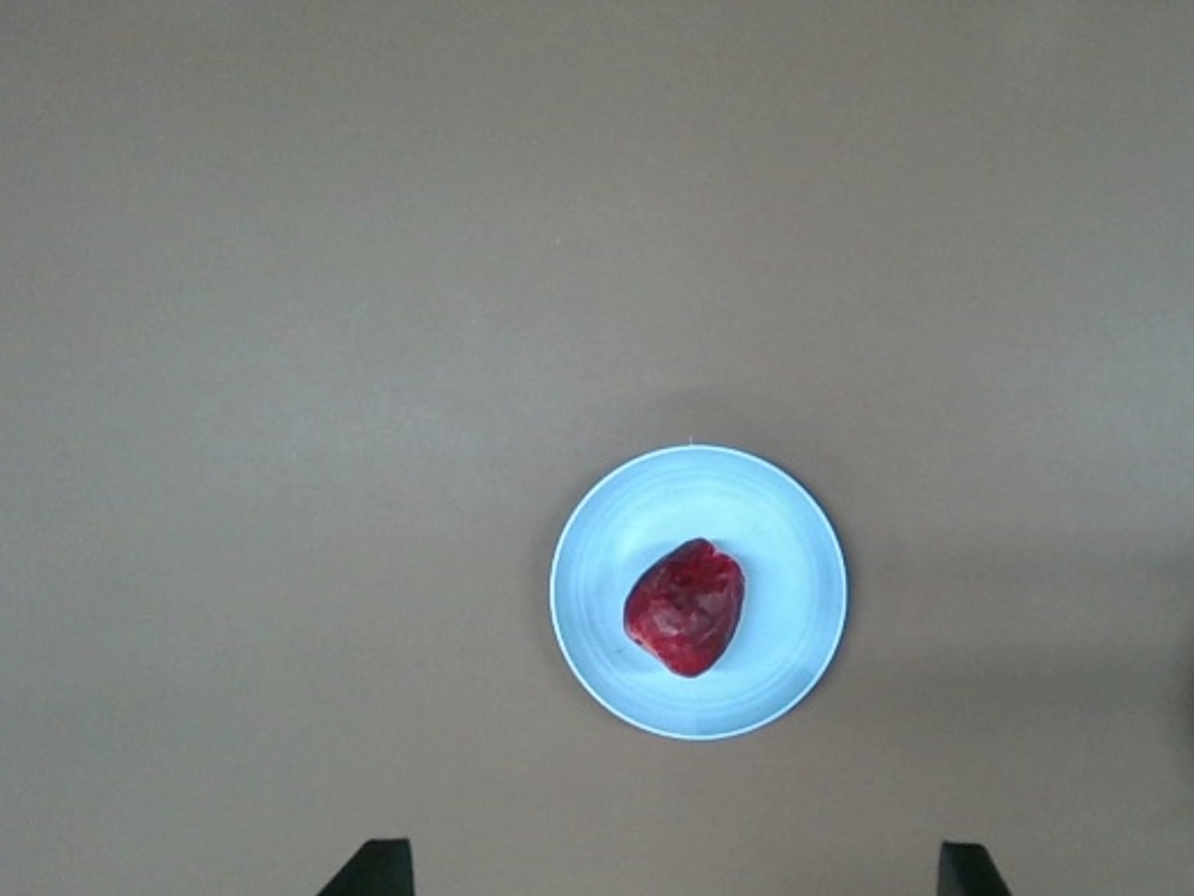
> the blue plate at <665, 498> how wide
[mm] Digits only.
199
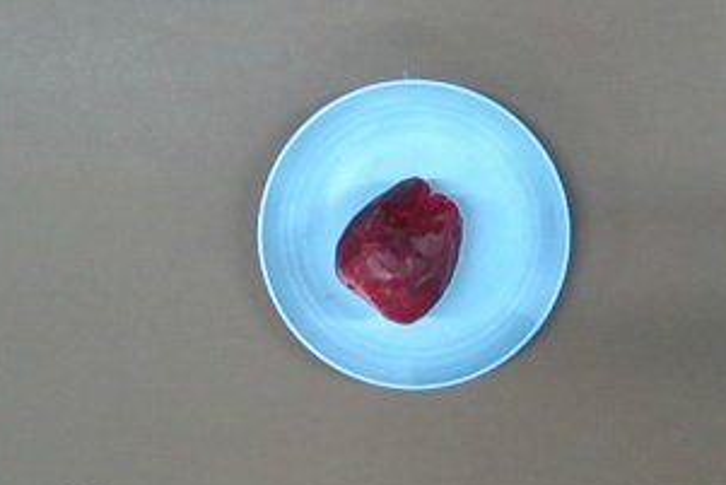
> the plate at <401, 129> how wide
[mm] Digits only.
200
